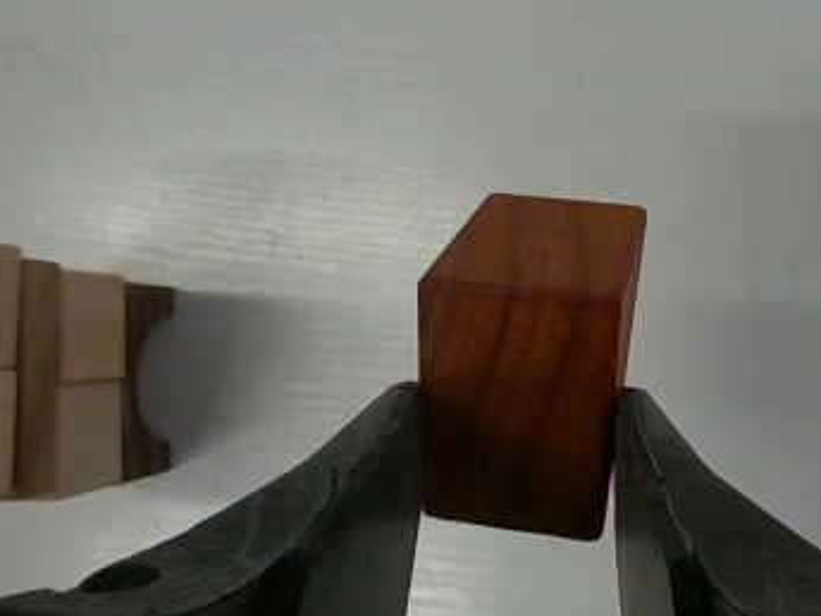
**Question:** How long is the reddish-brown block, as best you can tell?
**Answer:** Probably 5.5 centimetres.

**Question:** Determine whether the reddish-brown block is wider than 2 centimetres.
**Answer:** Yep

**Question:** How far away from the viewer does the reddish-brown block sit?
**Answer:** It's 13.6 centimetres away.

